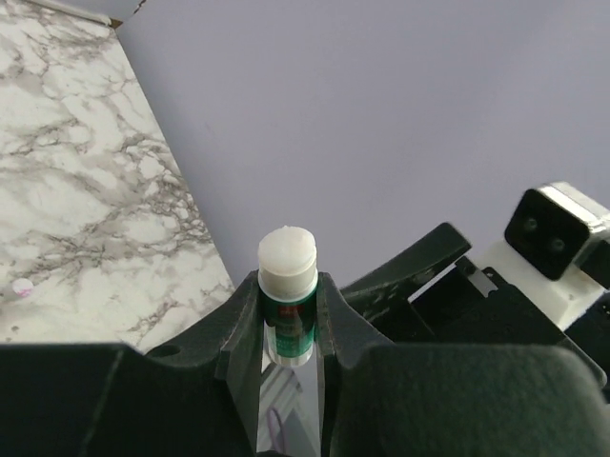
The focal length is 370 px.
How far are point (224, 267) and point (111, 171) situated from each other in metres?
0.270

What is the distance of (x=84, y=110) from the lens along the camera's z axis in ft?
1.871

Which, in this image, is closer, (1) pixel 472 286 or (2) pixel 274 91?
(1) pixel 472 286

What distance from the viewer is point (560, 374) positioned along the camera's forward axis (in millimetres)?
32

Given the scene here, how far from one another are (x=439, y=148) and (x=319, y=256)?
283 mm

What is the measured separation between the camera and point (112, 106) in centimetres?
62.5

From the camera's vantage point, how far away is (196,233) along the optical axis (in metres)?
0.701

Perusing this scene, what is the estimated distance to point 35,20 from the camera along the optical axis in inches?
21.67

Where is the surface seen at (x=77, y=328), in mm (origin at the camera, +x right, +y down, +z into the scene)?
(-280, 117, 450)

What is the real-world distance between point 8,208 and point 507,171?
26.12 inches

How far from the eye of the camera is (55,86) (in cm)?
54.1

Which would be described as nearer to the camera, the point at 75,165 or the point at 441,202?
the point at 75,165

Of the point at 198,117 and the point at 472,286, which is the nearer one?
the point at 472,286

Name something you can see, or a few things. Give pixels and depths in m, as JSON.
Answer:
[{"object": "glue stick", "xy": [287, 286], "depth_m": 0.114}]

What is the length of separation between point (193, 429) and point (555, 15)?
636mm

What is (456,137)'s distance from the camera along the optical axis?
571 mm

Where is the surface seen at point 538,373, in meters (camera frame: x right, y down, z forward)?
(0.020, 0.012, 0.032)

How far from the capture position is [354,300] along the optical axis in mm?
197
